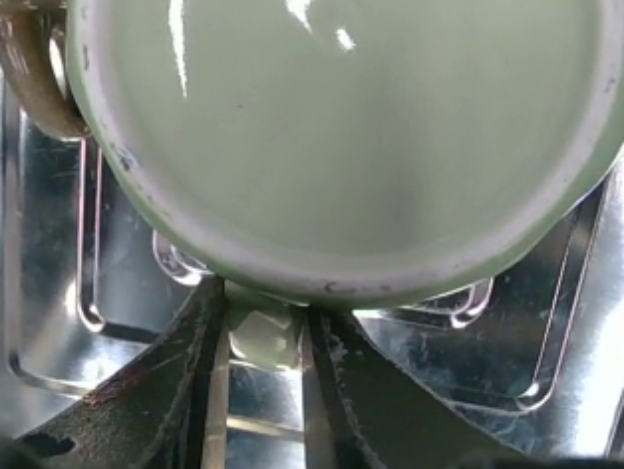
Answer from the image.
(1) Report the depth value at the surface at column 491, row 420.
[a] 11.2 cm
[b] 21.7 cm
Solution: b
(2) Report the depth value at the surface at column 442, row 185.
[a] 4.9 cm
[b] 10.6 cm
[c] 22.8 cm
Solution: b
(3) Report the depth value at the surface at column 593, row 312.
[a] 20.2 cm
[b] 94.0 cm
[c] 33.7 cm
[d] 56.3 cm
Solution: a
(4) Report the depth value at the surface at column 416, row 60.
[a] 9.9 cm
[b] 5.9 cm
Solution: a
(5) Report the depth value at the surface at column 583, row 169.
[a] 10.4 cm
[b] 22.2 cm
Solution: a
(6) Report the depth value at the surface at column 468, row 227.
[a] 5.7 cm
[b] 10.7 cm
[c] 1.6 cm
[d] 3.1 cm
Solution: b
